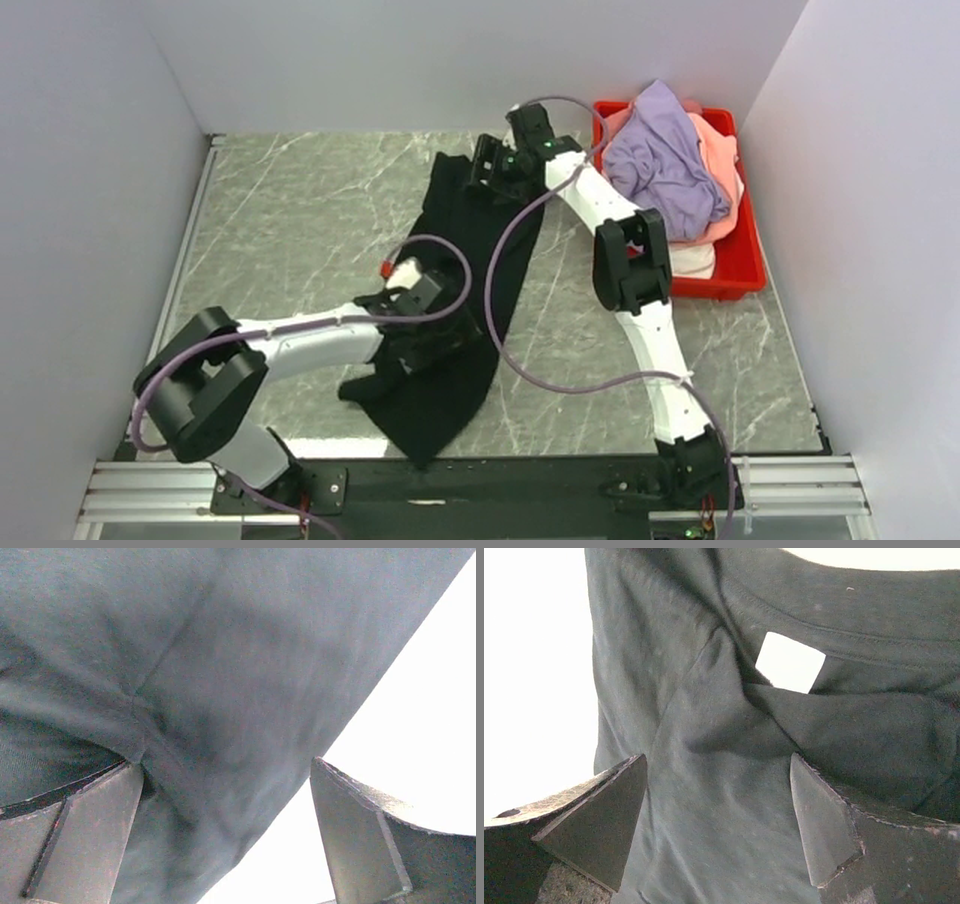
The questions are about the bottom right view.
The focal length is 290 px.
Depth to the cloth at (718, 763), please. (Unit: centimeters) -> 16.3 centimeters
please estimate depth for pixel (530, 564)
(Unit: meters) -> 0.235 meters
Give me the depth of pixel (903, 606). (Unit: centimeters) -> 9.8 centimeters
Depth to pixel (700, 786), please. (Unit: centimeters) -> 17.6 centimeters
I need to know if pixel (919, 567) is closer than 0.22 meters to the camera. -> yes
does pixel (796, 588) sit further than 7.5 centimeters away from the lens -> yes
